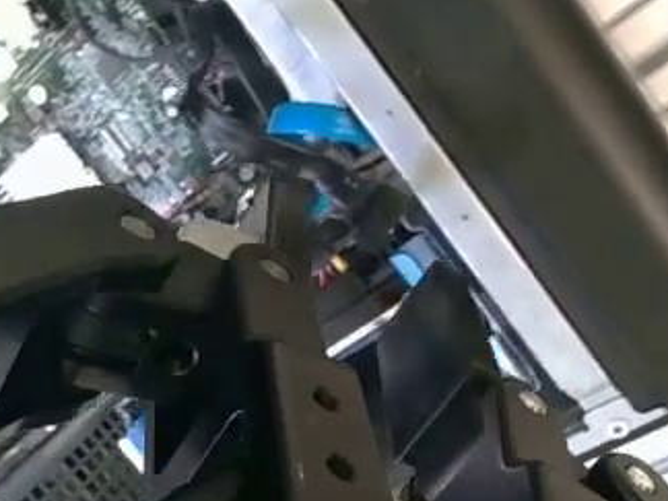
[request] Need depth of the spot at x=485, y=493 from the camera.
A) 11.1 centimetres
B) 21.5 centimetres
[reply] A)
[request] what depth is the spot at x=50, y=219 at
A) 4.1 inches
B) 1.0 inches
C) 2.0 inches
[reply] A)
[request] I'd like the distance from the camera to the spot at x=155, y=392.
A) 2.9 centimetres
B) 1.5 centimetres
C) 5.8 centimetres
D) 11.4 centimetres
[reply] D)
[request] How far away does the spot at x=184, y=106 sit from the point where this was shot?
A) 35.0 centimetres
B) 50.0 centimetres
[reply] A)
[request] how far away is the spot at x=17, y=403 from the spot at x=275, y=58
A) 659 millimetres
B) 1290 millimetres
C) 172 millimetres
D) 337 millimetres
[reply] C)
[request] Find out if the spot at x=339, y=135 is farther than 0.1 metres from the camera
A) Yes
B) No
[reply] A)
